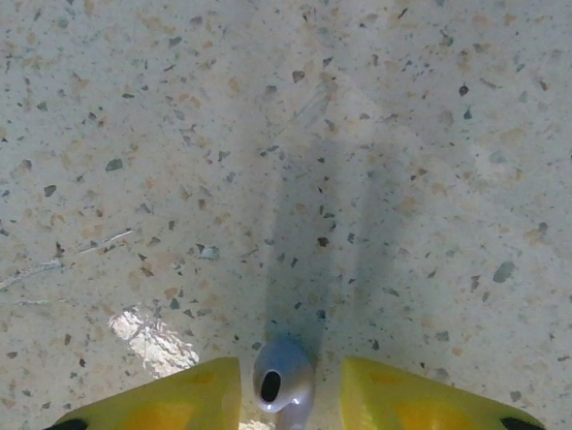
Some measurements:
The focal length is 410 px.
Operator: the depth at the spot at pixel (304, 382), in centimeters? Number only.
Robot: 9.1
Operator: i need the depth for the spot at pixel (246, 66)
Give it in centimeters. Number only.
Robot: 9.4
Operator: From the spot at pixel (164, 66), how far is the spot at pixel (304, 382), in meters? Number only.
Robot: 0.081
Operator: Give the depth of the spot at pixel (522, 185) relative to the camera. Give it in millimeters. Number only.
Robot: 89
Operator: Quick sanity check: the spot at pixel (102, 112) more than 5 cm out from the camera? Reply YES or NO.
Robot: YES.
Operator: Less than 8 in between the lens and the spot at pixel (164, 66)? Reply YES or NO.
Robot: YES.
